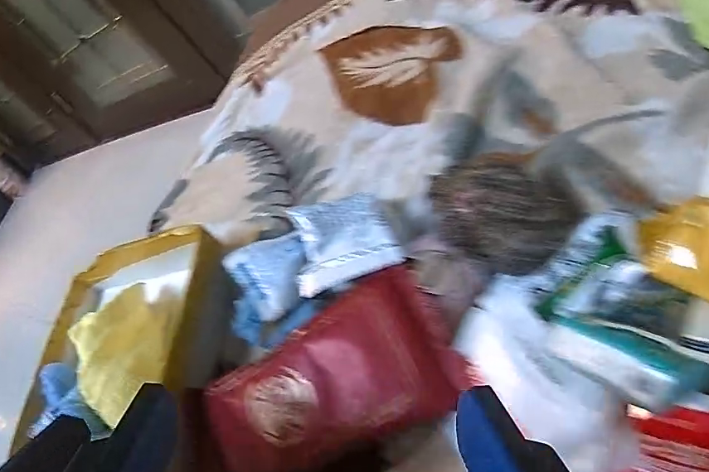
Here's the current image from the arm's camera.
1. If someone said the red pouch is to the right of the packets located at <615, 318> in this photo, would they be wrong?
yes
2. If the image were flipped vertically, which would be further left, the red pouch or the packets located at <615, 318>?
the red pouch
